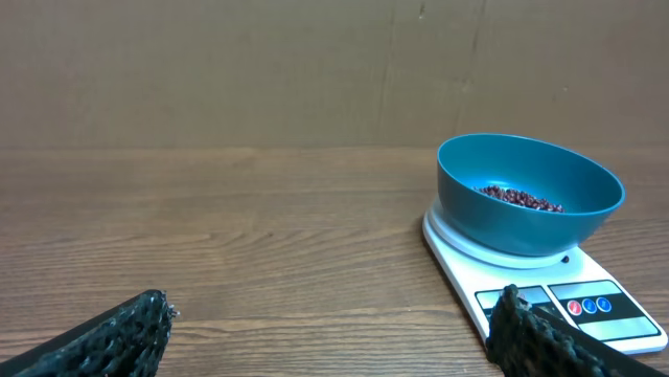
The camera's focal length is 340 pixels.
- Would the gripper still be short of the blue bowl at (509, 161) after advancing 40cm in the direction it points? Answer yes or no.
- No
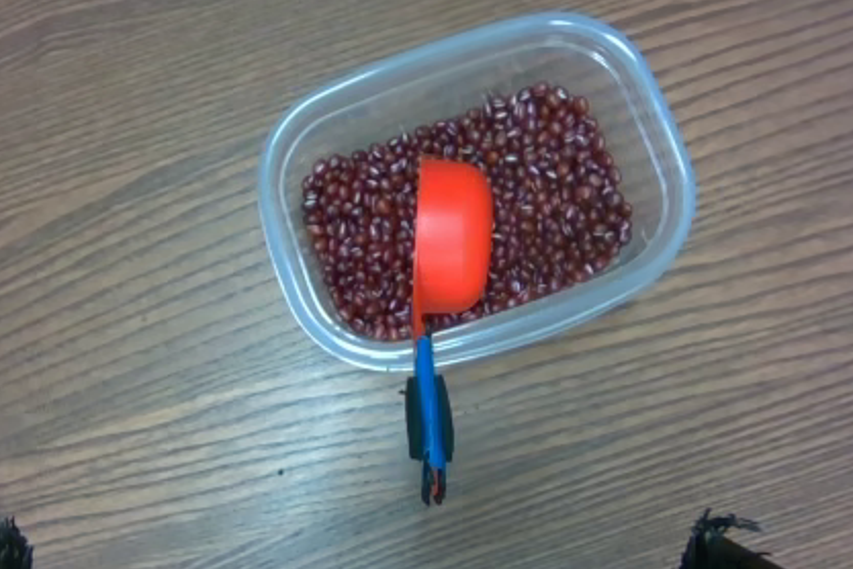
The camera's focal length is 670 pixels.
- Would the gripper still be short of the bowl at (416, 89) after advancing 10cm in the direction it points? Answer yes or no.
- Yes
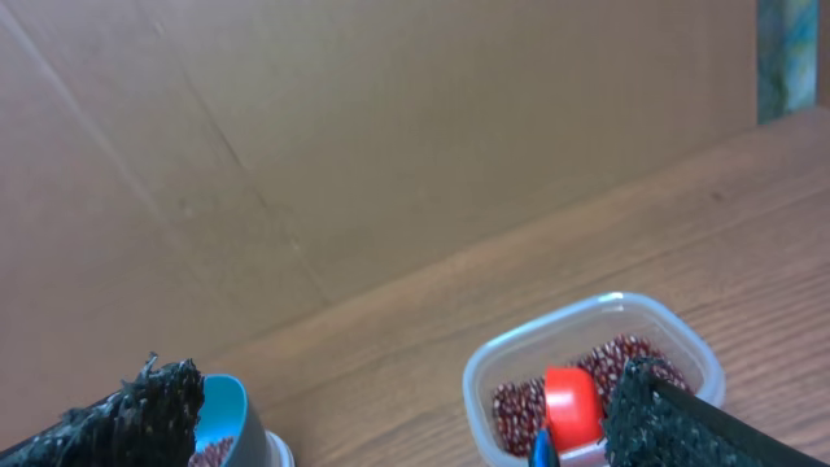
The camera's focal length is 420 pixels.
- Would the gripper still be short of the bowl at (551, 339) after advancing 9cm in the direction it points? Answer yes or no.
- Yes
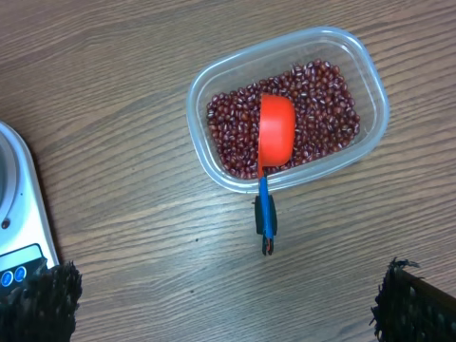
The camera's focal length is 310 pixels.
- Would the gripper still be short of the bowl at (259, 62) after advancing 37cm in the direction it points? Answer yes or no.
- No
